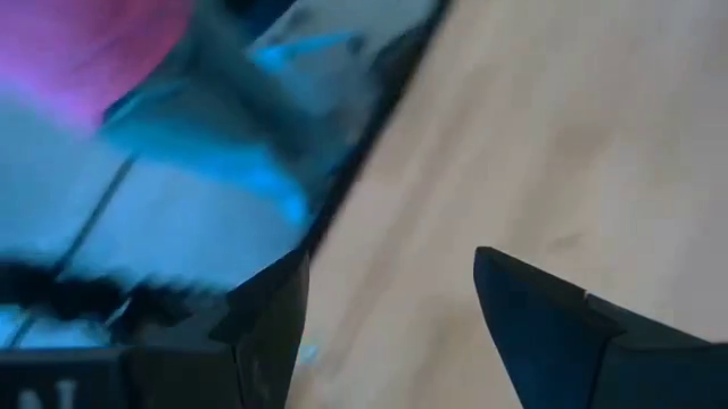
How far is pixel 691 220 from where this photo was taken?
0.339 m

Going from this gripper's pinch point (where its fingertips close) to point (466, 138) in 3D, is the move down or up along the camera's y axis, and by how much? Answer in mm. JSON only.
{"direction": "up", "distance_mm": 98}

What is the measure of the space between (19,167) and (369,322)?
238.4 centimetres

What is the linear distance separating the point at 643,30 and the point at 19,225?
8.144ft

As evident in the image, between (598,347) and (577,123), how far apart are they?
41.0cm

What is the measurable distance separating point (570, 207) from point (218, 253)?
138.9 centimetres

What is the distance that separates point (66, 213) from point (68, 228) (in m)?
0.091

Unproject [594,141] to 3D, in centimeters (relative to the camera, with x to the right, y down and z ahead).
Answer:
(24.8, -6.7, 39.0)

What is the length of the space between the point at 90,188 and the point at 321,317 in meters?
1.835

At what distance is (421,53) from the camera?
510 mm

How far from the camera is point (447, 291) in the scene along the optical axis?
39.8 cm

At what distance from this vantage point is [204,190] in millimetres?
1637

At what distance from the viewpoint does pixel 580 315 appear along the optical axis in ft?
0.216

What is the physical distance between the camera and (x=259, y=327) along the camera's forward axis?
6.3cm

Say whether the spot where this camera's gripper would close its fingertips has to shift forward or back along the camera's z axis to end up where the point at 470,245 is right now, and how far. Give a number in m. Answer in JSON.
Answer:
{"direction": "forward", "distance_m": 0.295}

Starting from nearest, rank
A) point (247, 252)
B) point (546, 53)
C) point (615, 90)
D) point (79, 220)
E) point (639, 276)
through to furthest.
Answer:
point (639, 276) < point (615, 90) < point (546, 53) < point (247, 252) < point (79, 220)

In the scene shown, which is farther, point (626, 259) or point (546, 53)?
point (546, 53)

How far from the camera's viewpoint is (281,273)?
8.4 centimetres

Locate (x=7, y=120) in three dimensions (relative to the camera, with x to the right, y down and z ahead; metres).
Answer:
(-1.987, -0.460, 2.027)

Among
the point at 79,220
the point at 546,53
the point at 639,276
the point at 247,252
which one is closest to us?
the point at 639,276

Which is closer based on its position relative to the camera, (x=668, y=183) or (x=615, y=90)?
(x=668, y=183)

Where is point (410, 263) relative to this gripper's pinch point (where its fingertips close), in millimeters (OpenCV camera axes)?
(43, 50, 314)

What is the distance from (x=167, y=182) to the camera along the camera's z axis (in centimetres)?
173.0

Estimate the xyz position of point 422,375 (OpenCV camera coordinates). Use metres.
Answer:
(0.062, 0.180, 0.381)

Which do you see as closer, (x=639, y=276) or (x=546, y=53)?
(x=639, y=276)

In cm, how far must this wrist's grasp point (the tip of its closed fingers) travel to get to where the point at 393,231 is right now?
33.5

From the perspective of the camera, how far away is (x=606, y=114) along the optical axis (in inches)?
15.53
